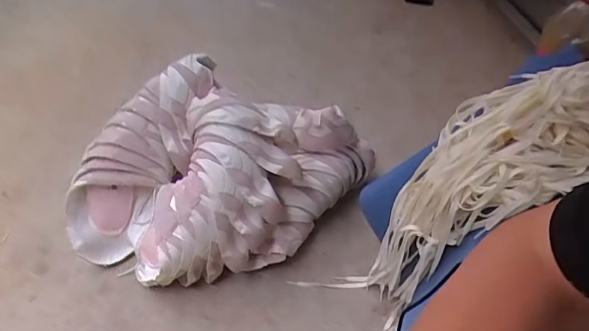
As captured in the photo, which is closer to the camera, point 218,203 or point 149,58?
point 218,203

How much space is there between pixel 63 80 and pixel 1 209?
2.736 ft

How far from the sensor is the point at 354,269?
948 millimetres

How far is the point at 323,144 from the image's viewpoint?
3.309 feet

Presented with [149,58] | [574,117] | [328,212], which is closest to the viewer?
[574,117]

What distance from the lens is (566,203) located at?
0.278 m

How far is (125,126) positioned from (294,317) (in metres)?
0.491

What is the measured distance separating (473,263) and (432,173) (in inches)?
16.37

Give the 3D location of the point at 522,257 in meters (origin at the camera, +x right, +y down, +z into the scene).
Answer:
(0.131, 0.053, 0.276)

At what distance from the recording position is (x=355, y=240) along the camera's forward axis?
102.1cm

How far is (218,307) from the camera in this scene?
2.836ft

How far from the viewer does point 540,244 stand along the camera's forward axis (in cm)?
27.6

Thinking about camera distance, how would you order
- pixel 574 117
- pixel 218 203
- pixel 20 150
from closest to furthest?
1. pixel 574 117
2. pixel 218 203
3. pixel 20 150

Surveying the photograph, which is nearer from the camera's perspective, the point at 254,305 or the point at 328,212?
the point at 254,305

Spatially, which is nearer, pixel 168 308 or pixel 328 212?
pixel 168 308

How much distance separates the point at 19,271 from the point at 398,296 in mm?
732

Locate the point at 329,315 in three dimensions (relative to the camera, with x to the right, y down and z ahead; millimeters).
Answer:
(62, 268, 857)

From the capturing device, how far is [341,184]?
1.012 meters

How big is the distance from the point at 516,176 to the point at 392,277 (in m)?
0.323

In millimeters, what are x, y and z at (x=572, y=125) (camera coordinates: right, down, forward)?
(353, -51, 609)

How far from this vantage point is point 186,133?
952 millimetres

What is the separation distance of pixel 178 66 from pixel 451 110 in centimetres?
111.7

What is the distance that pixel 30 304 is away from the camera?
884mm
